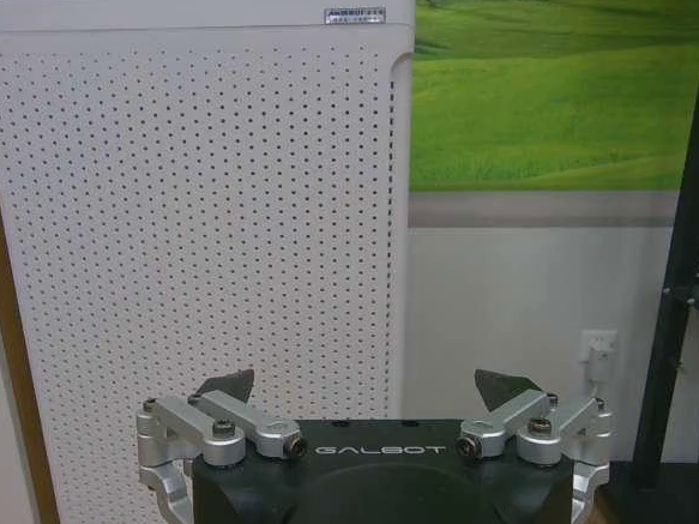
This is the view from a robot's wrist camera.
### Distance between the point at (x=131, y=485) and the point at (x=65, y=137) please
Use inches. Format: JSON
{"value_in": 20.4}

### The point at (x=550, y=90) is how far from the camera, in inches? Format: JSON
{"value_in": 40.6}

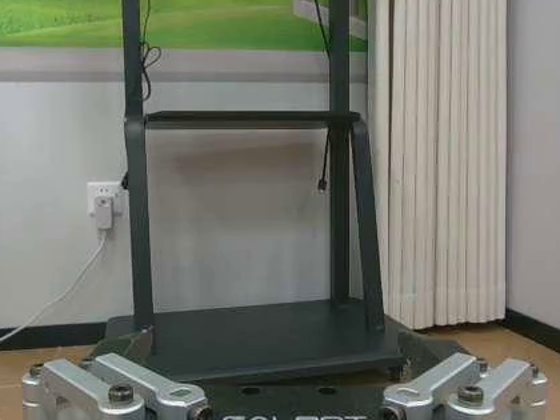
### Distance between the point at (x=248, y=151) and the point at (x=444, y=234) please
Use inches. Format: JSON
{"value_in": 22.4}

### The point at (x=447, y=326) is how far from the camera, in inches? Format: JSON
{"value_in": 59.1}

